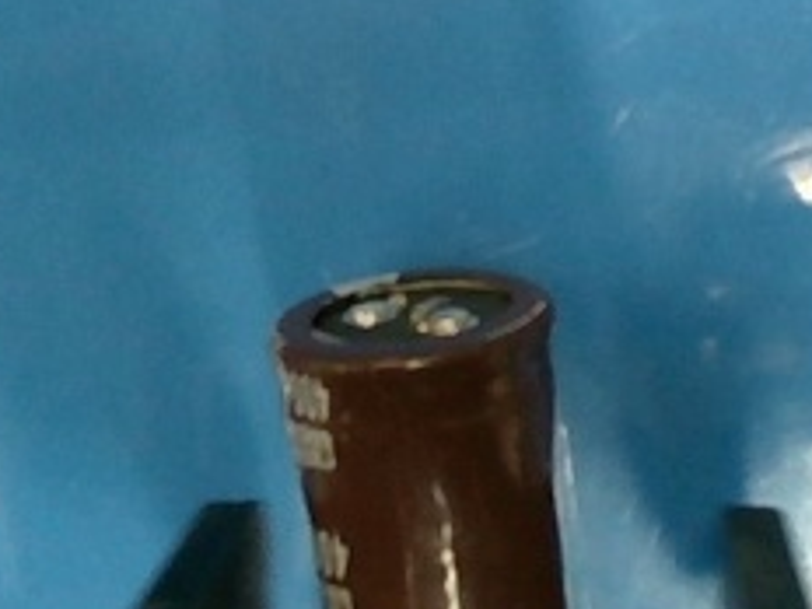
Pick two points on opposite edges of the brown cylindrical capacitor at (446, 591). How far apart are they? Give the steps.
True size ≈ 2.5 cm
Endpoints: (324, 602), (564, 582)
Apparent size = sqrt((564 - 324)^2 + (602 - 582)^2) = 241 px
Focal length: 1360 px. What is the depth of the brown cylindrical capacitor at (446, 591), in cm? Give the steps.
Distance from the camera = focal length * true size / apparent size = 1360 * 2.5 / 241 = 14.1 cm
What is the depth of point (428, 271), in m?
0.16
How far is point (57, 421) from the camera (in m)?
0.16
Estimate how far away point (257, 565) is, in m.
0.16
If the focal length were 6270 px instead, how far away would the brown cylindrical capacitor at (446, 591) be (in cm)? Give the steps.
Distance from the camera = focal length * true size / apparent size = 6270 * 2.5 / 241 = 65.0 cm
